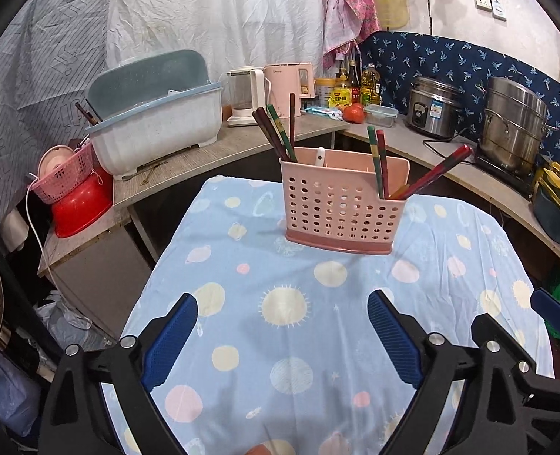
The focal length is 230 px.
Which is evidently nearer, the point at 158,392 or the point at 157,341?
the point at 157,341

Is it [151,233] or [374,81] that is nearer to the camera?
[151,233]

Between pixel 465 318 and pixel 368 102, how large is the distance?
108.1 cm

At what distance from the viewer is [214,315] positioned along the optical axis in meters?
0.282

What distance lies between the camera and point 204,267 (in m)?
0.346

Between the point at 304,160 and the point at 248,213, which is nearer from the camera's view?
the point at 304,160

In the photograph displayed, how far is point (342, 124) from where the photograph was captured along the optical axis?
777mm

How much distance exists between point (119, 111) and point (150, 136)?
9.99 inches

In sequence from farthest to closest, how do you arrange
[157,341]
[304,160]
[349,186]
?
[304,160] > [349,186] > [157,341]

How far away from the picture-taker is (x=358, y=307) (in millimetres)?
282

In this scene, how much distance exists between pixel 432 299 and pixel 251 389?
27.7 cm

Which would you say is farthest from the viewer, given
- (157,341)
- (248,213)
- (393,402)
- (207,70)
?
(207,70)

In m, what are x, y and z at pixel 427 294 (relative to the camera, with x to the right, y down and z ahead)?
(0.222, 0.100, 0.280)

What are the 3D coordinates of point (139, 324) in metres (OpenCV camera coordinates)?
(-0.202, 0.139, 0.261)

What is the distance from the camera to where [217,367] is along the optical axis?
0.226m

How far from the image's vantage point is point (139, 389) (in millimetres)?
45

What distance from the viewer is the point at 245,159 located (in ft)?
2.067

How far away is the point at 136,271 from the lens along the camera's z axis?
58.8 cm

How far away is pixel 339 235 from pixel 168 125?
1.651 ft

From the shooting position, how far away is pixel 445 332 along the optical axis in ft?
0.744

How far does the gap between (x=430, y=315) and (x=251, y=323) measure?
0.820 feet

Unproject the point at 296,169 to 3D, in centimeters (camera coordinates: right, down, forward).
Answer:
(2.3, -7.9, 30.3)

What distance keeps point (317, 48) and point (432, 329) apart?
1281 mm
